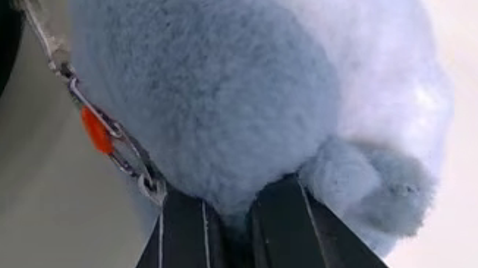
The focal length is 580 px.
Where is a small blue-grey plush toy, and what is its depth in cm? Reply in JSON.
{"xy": [255, 41], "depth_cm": 8.3}
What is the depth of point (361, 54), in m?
0.092
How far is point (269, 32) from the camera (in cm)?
8.3
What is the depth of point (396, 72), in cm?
9.3
